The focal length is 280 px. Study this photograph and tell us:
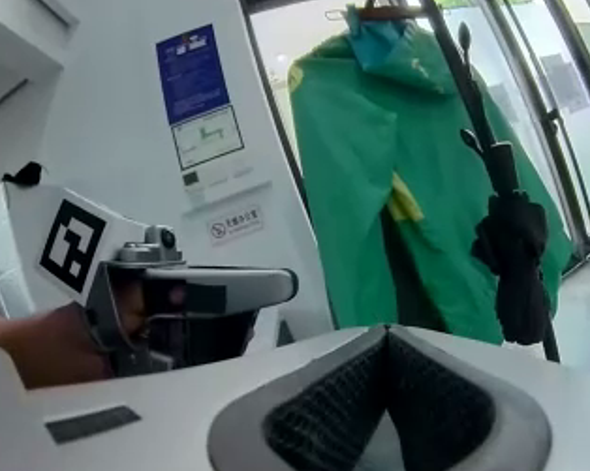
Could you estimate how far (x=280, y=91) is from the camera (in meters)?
1.568

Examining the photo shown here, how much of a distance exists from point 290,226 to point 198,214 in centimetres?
41.7

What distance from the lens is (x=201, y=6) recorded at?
1.255 meters

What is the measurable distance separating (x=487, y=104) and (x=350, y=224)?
44.1 centimetres

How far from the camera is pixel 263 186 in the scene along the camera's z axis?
1.290 meters

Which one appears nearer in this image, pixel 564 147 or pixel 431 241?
pixel 431 241

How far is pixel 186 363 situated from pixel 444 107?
52.7cm

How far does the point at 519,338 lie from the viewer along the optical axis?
0.310m

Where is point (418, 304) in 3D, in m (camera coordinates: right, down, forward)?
(0.198, 0.122, 0.443)

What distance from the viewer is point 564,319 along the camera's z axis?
3.821 ft

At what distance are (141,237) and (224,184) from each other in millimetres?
1067

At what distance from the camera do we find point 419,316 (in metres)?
0.443

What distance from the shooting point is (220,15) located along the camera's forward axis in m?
1.253

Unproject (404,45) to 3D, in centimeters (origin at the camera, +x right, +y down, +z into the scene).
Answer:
(17.2, -33.1, 39.9)

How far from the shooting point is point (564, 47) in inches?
53.26

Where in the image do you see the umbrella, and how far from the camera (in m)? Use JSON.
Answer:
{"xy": [513, 243], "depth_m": 0.286}

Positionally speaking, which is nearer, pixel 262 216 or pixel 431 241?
pixel 431 241

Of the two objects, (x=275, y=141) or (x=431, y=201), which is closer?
(x=431, y=201)
